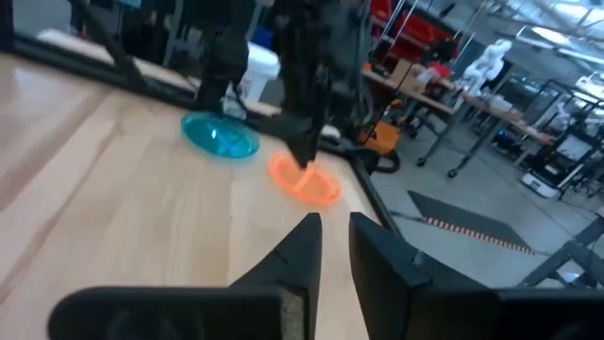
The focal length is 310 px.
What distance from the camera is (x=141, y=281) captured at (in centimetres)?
30.1

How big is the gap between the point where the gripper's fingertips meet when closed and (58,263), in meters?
0.30

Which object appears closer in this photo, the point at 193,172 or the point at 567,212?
the point at 193,172

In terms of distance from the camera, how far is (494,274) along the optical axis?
2.42 metres

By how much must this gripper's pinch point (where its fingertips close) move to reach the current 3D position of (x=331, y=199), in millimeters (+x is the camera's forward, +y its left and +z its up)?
(471, -42, -34)

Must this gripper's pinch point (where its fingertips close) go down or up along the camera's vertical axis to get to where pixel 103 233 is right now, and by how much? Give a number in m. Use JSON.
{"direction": "down", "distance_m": 0.048}

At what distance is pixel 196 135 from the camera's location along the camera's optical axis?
1.819ft

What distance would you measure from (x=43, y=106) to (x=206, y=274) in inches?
14.33

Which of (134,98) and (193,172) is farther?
(134,98)

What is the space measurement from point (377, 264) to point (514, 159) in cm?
663.5

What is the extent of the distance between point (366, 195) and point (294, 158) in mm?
258

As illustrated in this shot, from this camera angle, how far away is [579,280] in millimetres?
2426

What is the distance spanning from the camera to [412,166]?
3.62 m

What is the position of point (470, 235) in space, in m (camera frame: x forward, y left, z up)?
(2.803, -1.537, -0.589)

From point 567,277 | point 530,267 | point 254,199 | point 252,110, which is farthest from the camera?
point 530,267

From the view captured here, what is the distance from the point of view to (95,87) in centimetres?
54.8

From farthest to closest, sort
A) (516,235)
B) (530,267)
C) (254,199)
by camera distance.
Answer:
(516,235) > (530,267) > (254,199)

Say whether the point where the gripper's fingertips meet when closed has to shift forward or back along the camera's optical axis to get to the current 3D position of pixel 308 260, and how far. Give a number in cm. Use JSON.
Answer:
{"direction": "back", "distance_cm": 4.0}

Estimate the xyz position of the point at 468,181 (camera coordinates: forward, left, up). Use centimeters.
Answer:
(406.9, -220.3, -13.4)

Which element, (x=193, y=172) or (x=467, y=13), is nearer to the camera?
(x=193, y=172)

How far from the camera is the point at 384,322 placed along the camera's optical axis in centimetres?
7.1

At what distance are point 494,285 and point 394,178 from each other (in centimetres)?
123.9

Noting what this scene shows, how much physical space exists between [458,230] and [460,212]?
15.59 inches

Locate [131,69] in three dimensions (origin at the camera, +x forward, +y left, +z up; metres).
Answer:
(0.570, 0.325, 0.193)

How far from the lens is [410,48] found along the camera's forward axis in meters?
4.15

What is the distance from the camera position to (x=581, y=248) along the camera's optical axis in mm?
2268

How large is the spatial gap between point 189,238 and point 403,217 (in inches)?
93.35
